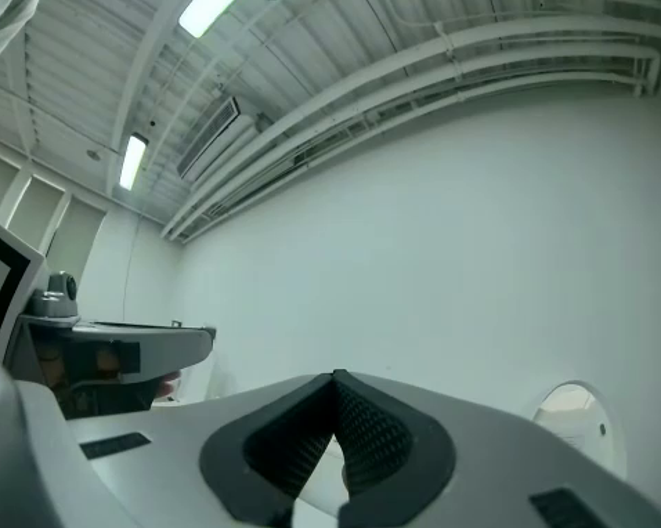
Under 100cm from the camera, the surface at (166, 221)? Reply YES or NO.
NO

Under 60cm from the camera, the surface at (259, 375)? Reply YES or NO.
NO

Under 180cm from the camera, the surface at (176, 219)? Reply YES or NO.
NO

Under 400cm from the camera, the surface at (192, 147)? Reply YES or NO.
YES

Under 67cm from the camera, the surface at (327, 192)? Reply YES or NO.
NO

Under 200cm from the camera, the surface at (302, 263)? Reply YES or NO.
YES

